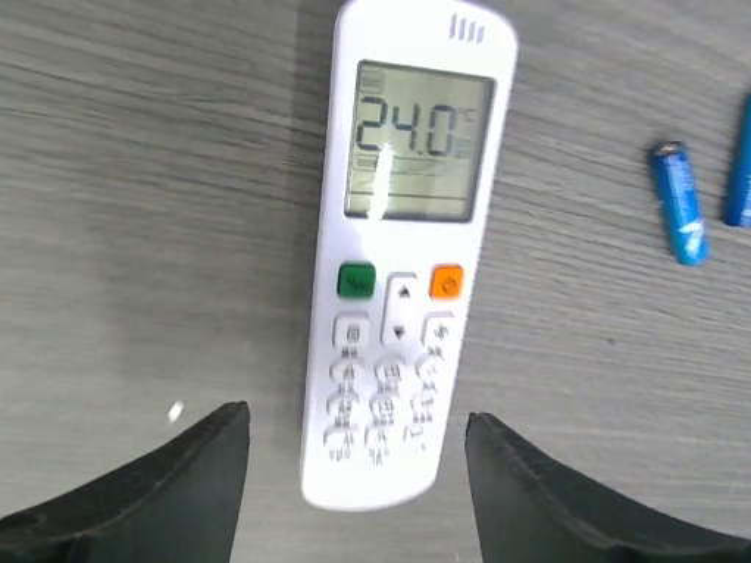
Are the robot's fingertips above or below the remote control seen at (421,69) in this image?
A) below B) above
A
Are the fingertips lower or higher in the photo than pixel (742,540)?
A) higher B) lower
A
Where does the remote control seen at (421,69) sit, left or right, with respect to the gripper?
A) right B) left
A
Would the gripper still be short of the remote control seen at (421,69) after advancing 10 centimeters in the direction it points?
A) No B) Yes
A
